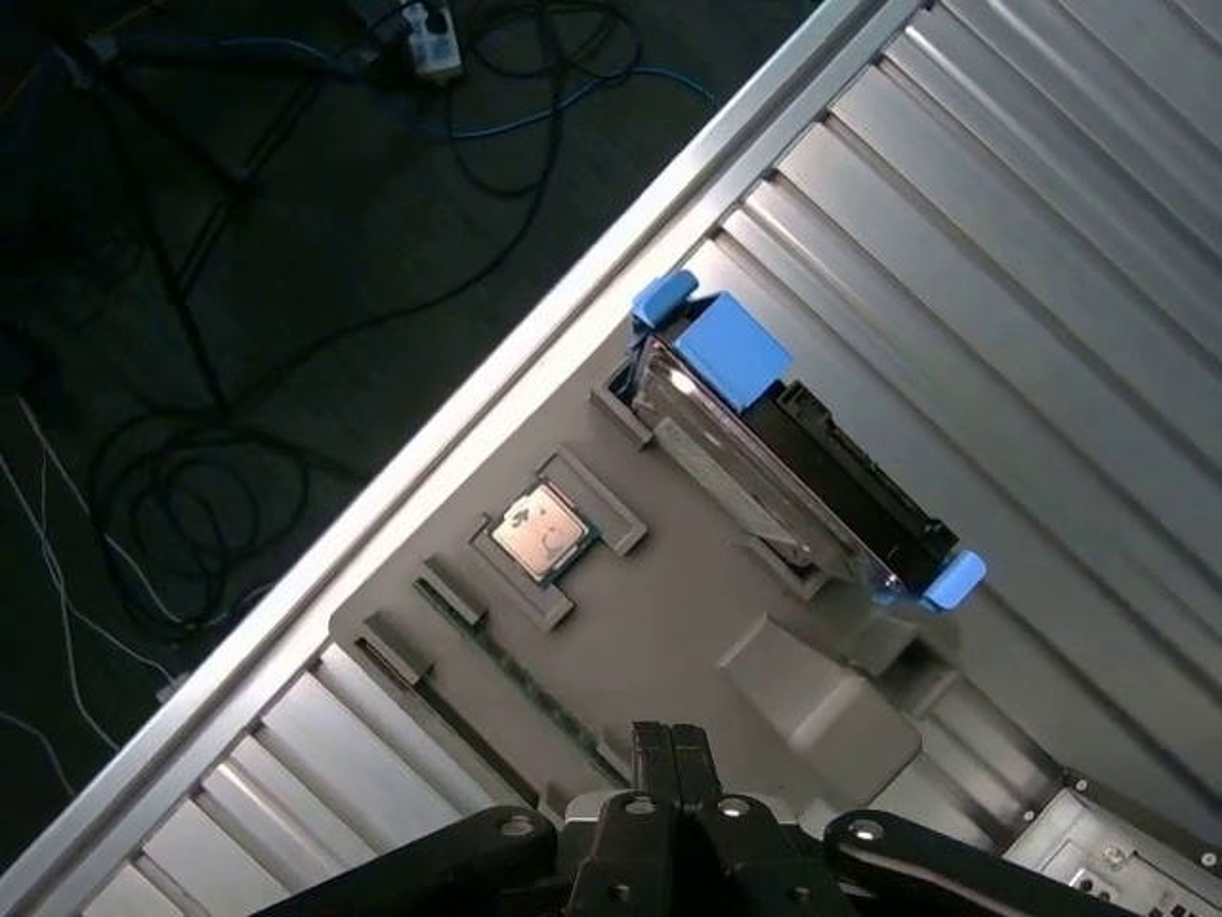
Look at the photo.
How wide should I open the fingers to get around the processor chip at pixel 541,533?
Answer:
about 35 millimetres
